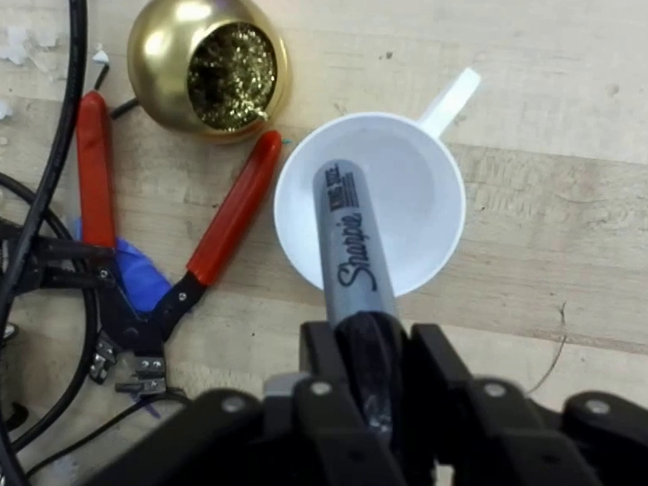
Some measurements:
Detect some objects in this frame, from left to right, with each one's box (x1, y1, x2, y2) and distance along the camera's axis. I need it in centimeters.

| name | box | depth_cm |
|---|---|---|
| red handled pliers | [76, 92, 283, 397] | 34.4 |
| white mug | [274, 68, 480, 296] | 23.4 |

